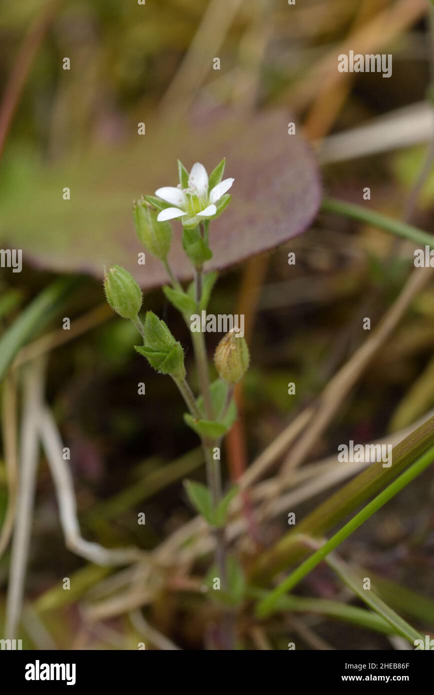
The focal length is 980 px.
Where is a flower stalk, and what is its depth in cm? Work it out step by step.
Pixel: (170, 354)
Edges: (180, 162), (230, 646)
Apparent size = sqrt((230 - 180)^2 + (646 - 162)^2) = 487 px
Real size ≈ 3.2 cm
Depth = focal length * real size / apparent size = 980 * 3.2 / 487 = 6.4 cm
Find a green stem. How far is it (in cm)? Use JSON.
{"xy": [202, 370], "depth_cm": 6.6}
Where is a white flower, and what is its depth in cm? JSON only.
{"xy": [192, 196], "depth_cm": 6.4}
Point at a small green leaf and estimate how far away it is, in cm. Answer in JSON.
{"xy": [162, 348], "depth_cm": 6.2}
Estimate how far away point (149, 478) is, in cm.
9.4
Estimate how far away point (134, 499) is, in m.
0.093
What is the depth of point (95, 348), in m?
0.097
